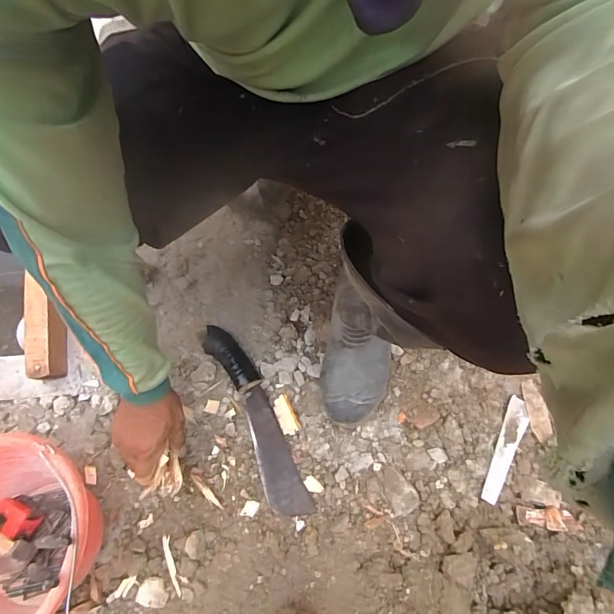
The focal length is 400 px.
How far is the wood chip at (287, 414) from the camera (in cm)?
65.2
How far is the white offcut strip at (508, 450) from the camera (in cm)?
60.2
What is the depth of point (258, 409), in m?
0.610
